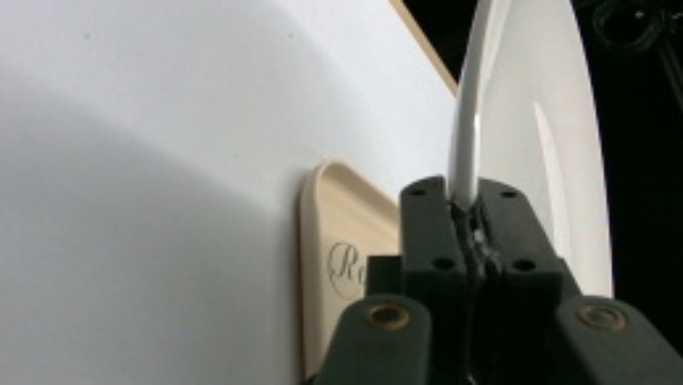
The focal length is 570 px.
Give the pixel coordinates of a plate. x=539, y=122
